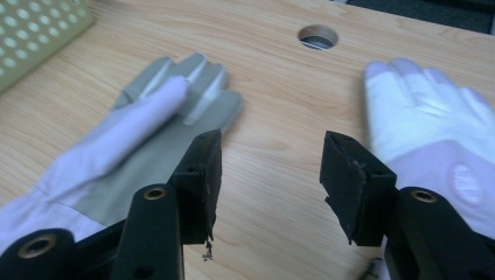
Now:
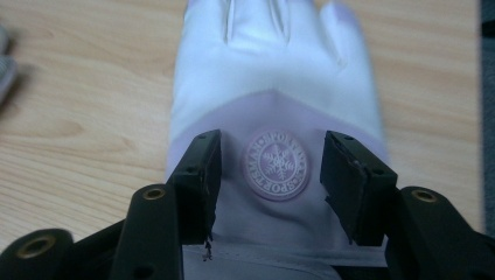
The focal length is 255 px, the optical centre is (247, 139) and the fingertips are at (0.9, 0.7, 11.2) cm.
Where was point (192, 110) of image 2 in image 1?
[398, 145]
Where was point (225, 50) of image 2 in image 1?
[417, 111]
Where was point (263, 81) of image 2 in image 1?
[448, 134]
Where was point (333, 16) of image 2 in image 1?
[471, 97]
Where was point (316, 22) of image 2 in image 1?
[463, 100]
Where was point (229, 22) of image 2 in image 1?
[410, 93]
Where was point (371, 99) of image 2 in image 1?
out of view
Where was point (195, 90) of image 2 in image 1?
[397, 133]
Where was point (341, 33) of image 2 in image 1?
[481, 110]
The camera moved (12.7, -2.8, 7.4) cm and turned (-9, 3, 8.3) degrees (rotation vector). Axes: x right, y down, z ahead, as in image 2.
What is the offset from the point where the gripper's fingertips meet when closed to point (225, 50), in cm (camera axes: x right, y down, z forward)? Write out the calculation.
Same point in image 1: (417, 111)
Lens distortion: small
With the camera's turn undone = (417, 111) rotated by (9, -3, -8.3) degrees = (396, 47)
Parallax in x = 396 − 225 = 171 px
Pixels from centre = 396 − 247 = 149 px
Depth = (focal length × move right − pixels from centre × move ahead) / parallax = (255 × 12.7 − 149 × 7.4) / 171 = (3238.5 − 1102.6) / 171 = 2135.9 / 171 = 12.5 cm
Right of the camera = (x − centre x) × depth / focal length = (225 − 247) × 12.5 / 255 = -1.1 cm
Down from the camera = (y − centre y) × depth / focal length = (50 − 139) × 12.5 / 255 = -4.4 cm
From the fingertips = (right, down, depth) − fingertips = (-1.1, -4.4, 12.5) − (0.9, 0.7, 11.2) = (-2.0, -5.1, 1.3) cm
Between the fingers? no
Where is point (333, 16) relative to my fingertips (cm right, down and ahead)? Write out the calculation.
Same point in image 1: (471, 97)
Lens distortion: small
With the camera's turn undone = (471, 97) rotated by (9, -3, -8.3) degrees = (447, 26)
Parallax in x = 447 − 333 = 114 px
Pixels from centre = 447 − 247 = 200 px
Depth = (focal length × move right − pixels from centre × move ahead) / parallax = (255 × 12.7 − 200 × 7.4) / 114 = (3238.5 − 1480) / 114 = 1758.5 / 114 = 15.4 cm
Right of the camera = (x − centre x) × depth / focal length = (333 − 247) × 15.4 / 255 = 5.2 cm
Down from the camera = (y − centre y) × depth / focal length = (16 − 139) × 15.4 / 255 = -7.4 cm
From the fingertips = (right, down, depth) − fingertips = (5.2, -7.4, 15.4) − (0.9, 0.7, 11.2) = (4.3, -8.1, 4.2) cm
Between the fingers? no
